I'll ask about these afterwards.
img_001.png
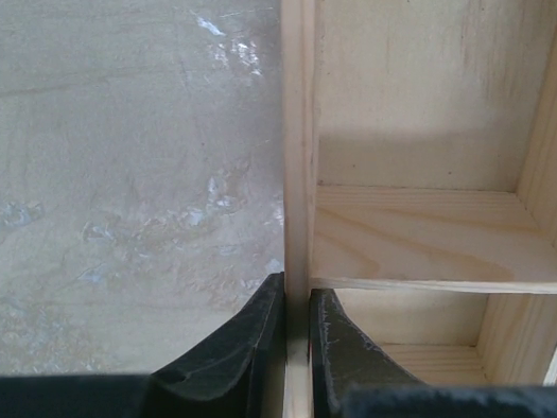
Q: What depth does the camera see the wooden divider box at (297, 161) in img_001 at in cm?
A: 10.0
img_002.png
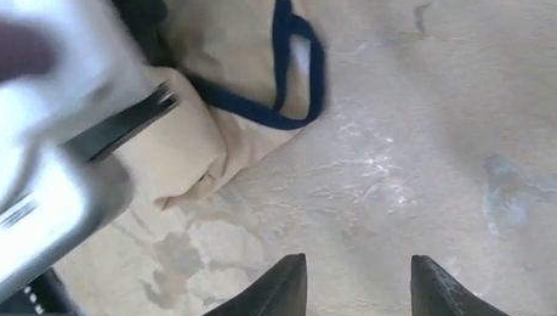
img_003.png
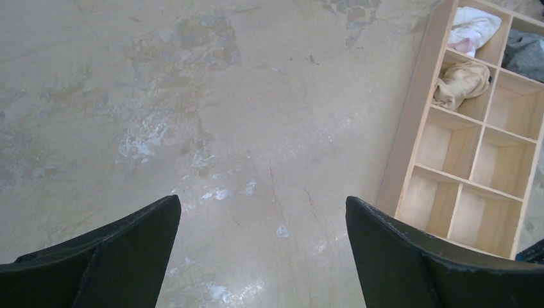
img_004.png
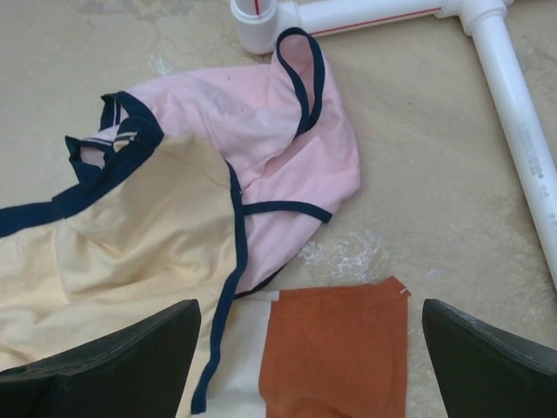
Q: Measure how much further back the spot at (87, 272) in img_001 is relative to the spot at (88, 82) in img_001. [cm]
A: 4.2
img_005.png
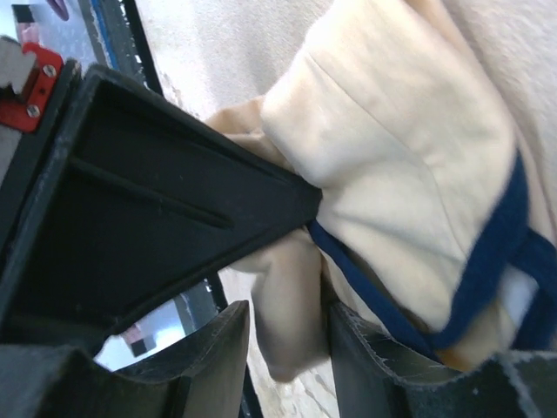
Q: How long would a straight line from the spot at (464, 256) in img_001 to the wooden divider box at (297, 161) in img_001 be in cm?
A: 6.3
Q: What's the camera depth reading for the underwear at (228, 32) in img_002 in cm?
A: 24.2
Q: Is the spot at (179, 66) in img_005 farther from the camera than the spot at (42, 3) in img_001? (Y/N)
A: Y
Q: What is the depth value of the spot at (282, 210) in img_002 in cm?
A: 25.2
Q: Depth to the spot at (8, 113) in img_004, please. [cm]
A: 31.5
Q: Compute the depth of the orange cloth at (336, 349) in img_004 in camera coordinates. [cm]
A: 25.4
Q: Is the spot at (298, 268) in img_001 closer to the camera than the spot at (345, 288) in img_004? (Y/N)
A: Y
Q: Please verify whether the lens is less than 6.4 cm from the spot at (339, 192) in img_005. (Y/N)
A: N
